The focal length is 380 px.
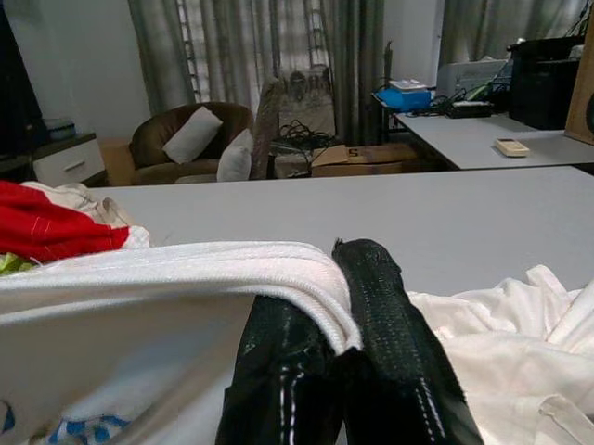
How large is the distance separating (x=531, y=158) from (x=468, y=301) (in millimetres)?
684

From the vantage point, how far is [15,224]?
489 mm

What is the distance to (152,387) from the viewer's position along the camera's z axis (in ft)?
0.385

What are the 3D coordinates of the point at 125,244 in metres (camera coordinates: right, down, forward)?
(-0.242, 0.033, 0.526)

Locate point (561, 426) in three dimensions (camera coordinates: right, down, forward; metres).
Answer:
(0.167, 0.130, 0.235)

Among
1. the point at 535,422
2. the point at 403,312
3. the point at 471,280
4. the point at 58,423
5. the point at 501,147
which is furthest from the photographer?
the point at 501,147

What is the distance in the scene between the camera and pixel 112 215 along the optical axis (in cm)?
69.6

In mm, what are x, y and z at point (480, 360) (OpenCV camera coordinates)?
(138, 105, 278)

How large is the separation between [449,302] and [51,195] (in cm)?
74.3

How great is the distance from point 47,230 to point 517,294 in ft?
1.872

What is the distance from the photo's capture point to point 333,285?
2.70 inches

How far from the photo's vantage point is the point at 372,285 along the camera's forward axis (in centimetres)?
6.8

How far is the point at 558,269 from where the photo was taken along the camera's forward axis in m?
0.446

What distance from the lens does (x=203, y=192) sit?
0.845m

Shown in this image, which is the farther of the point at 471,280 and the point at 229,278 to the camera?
the point at 471,280

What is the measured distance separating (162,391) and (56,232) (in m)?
0.476

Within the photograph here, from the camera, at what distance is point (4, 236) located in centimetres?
47.7

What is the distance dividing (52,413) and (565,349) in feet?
1.121

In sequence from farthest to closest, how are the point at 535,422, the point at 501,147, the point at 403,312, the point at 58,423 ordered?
the point at 501,147 → the point at 535,422 → the point at 58,423 → the point at 403,312

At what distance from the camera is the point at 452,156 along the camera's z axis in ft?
3.071

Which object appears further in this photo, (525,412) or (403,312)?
(525,412)

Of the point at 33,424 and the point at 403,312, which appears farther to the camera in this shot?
the point at 33,424

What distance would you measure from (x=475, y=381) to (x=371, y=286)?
0.257 meters
